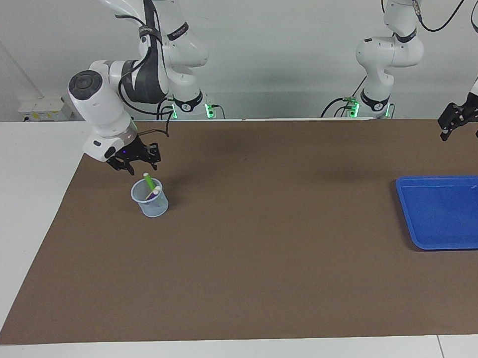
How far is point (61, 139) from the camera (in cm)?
116.6
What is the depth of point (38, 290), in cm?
84.2
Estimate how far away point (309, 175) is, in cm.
108.9
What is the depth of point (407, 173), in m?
1.100
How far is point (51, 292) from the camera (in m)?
0.842
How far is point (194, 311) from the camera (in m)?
0.822
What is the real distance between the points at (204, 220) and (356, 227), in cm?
48.6
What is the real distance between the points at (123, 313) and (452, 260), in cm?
94.3
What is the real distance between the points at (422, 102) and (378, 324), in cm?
165.1
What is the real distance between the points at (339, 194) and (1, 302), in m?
1.016
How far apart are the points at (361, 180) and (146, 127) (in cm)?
85.4
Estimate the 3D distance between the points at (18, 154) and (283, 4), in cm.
127.7
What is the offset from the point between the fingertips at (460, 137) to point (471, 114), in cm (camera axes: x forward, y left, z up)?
-7.9, 2.2, 4.0
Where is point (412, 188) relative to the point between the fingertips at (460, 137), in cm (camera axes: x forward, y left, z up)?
29.1, -0.1, -13.5
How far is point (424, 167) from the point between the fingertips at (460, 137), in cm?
36.5
